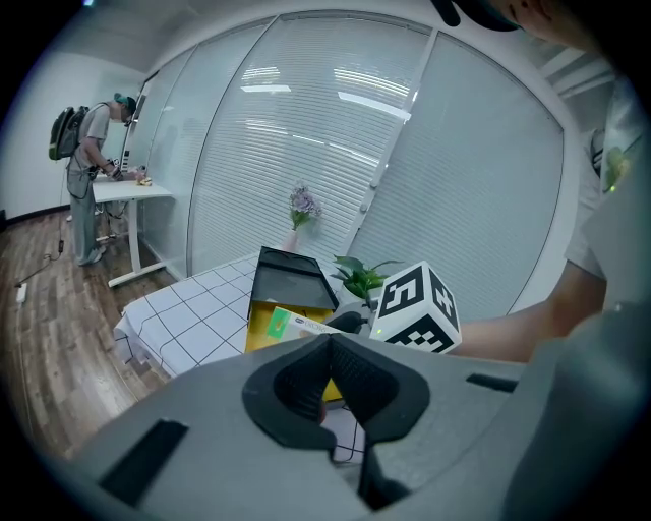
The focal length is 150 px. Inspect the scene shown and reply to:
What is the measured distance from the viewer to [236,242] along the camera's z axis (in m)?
0.848

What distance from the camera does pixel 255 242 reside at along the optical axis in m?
0.814

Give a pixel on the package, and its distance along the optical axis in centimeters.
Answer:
[290, 326], 19.8 centimeters

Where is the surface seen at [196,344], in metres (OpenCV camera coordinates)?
(-0.230, 0.150, 0.205)

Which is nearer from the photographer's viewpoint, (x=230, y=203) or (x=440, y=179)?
(x=440, y=179)

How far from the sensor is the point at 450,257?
60.4 centimetres

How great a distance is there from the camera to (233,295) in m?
0.352

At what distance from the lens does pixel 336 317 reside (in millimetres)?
234

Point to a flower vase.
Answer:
(301, 208)

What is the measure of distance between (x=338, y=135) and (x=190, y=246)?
126.5 cm

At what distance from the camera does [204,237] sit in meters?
0.907

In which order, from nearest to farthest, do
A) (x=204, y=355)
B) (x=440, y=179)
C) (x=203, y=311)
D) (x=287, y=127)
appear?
(x=204, y=355) → (x=203, y=311) → (x=440, y=179) → (x=287, y=127)

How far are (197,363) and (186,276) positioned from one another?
130.7 centimetres

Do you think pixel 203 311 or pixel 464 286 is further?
pixel 464 286

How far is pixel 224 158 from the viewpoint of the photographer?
28.13 inches

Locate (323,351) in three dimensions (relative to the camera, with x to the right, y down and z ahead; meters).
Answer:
(-0.002, 0.062, 0.095)

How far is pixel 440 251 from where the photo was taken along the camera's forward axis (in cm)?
60.9

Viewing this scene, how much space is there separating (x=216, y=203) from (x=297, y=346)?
1069 mm
